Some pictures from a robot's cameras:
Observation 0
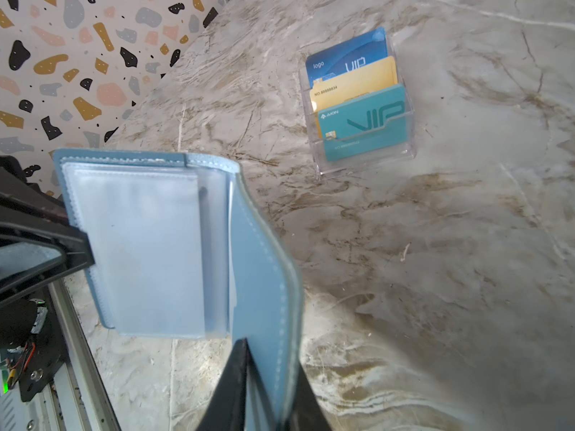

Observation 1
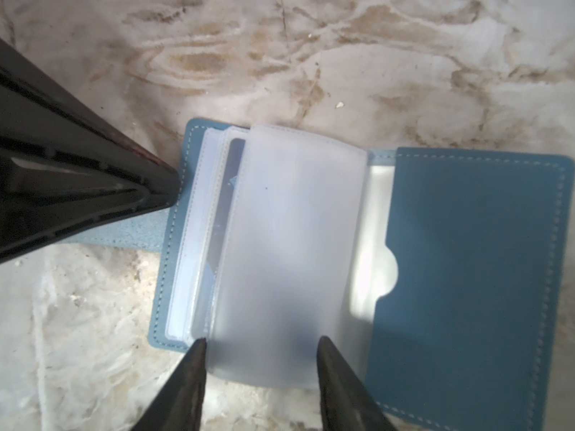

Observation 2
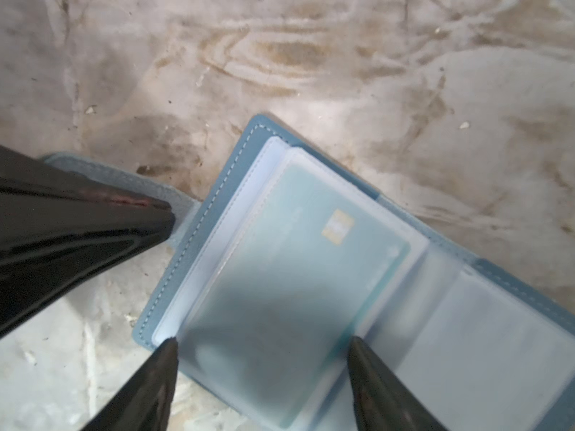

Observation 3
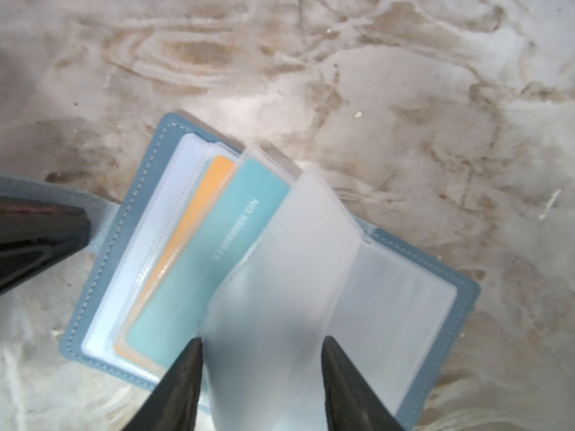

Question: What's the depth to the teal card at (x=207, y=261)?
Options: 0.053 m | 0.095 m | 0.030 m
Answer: 0.095 m

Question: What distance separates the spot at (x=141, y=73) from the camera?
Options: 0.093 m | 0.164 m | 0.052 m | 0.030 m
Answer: 0.093 m

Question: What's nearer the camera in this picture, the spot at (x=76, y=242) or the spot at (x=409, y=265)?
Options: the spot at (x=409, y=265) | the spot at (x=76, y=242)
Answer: the spot at (x=76, y=242)

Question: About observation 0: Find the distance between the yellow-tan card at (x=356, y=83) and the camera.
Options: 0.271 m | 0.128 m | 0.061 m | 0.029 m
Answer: 0.271 m

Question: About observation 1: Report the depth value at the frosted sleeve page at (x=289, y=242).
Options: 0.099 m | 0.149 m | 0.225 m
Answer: 0.099 m

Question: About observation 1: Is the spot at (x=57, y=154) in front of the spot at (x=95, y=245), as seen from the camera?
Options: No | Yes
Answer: Yes

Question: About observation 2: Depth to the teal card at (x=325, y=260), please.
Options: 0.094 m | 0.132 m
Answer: 0.094 m

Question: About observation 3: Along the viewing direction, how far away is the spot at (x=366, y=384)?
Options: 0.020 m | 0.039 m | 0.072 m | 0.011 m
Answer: 0.072 m

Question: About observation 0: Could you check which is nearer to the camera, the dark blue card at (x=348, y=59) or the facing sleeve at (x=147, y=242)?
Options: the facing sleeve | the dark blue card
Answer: the facing sleeve

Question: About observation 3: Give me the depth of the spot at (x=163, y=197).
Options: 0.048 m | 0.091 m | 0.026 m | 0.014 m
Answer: 0.091 m

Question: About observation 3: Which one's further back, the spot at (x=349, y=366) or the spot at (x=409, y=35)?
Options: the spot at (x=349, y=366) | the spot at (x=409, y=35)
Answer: the spot at (x=409, y=35)

